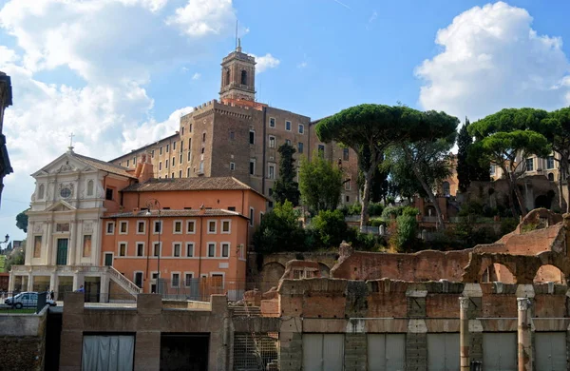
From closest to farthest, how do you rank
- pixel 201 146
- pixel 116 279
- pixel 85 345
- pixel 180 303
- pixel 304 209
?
pixel 85 345
pixel 180 303
pixel 116 279
pixel 304 209
pixel 201 146

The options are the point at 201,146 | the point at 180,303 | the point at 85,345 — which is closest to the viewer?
the point at 85,345

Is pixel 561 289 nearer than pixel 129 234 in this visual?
Yes

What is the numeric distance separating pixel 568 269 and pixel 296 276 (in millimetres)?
14280

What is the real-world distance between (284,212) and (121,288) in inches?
556

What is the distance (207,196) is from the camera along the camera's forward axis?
165 ft

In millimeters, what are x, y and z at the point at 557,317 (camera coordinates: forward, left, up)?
(27703, -11696, -5654)

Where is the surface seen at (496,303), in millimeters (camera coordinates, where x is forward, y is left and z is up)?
(27125, -8893, -4976)

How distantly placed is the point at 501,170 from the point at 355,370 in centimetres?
5770

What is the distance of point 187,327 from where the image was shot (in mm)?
24812

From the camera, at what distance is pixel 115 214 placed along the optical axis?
49750mm

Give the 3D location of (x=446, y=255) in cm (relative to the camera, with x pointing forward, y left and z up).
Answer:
(3581, -900, -388)

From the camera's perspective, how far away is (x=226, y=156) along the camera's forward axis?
70438 mm

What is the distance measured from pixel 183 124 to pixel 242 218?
32.0 meters

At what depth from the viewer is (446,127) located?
5250 cm

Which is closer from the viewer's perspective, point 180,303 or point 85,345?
point 85,345

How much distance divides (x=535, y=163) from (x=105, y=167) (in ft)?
154

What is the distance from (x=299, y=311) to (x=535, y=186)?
145ft

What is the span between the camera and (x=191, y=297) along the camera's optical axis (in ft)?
113

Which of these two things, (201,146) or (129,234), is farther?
(201,146)

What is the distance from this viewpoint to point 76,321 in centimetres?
2416

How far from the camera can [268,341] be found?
84.5 feet

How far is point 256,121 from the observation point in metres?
74.1
